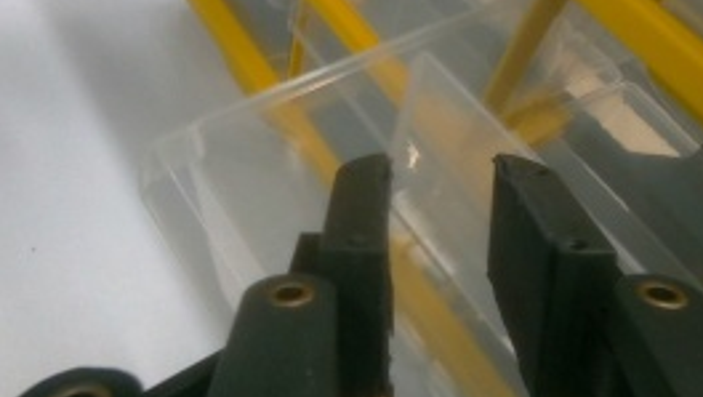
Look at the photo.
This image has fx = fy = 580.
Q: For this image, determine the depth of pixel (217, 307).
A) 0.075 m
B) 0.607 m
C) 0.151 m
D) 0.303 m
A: D
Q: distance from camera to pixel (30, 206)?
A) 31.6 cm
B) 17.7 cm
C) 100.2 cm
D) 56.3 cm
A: A
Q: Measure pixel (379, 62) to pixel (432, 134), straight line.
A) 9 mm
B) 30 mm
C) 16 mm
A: B
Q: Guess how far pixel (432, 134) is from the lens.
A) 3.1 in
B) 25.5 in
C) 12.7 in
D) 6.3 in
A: D
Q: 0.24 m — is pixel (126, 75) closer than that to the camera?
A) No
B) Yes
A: A
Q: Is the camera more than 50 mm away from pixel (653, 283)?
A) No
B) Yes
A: B
